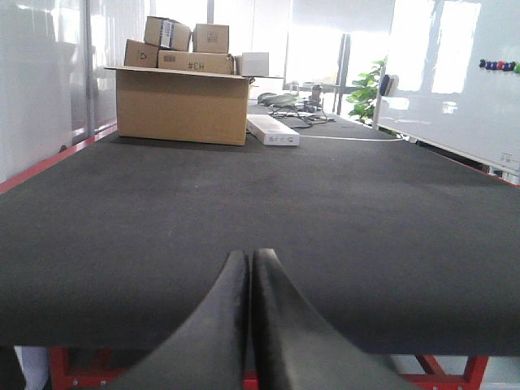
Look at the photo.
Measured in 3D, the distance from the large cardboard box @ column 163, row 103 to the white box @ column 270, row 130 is 0.4 meters.
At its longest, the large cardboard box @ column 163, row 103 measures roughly 0.4 meters.
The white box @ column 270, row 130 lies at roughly 1.5 meters from the camera.
